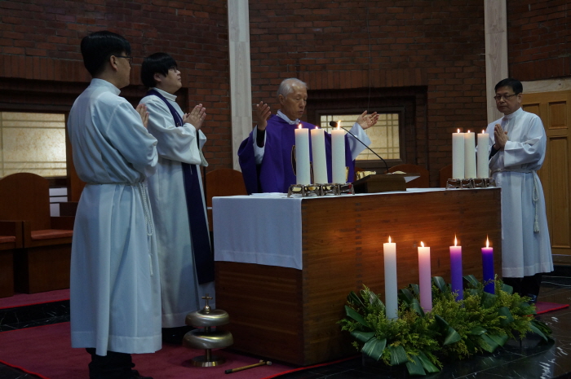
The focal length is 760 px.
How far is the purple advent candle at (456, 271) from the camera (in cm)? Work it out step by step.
Endpoints: (455, 235), (457, 300)
Physical span ≈ 37.9 cm
Span in pixels = sqrt((457 - 455)^2 + (300 - 235)^2) = 65 px
Depth = focal length * physical span / span in pixels = 760 * 37.9 / 65 = 443.1 cm
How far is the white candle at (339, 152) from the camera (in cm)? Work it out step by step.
Endpoints: (337, 122), (339, 184)
Physical span ≈ 35.6 cm
Span in pixels = sqrt((339 - 337)^2 + (184 - 122)^2) = 62 px
Depth = focal length * physical span / span in pixels = 760 * 35.6 / 62 = 436.4 cm
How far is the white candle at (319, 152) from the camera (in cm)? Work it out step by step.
Endpoints: (316, 128), (320, 184)
Physical span ≈ 31.8 cm
Span in pixels = sqrt((320 - 316)^2 + (184 - 128)^2) = 56 px
Depth = focal length * physical span / span in pixels = 760 * 31.8 / 56 = 431.6 cm
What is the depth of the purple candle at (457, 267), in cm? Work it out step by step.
Endpoints: (454, 235), (457, 300)
Physical span ≈ 37.7 cm
Span in pixels = sqrt((457 - 454)^2 + (300 - 235)^2) = 65 px
Depth = focal length * physical span / span in pixels = 760 * 37.7 / 65 = 440.8 cm
